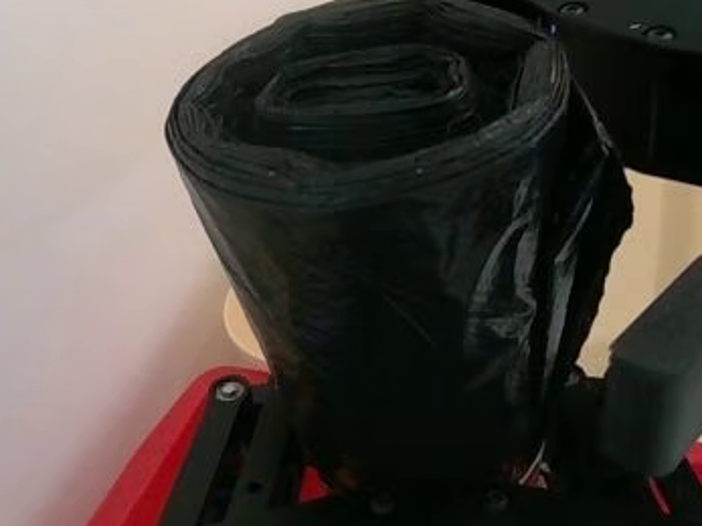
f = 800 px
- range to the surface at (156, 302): 42.3 cm
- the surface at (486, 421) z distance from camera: 11.9 cm
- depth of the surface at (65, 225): 35.6 cm
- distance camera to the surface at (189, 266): 44.8 cm
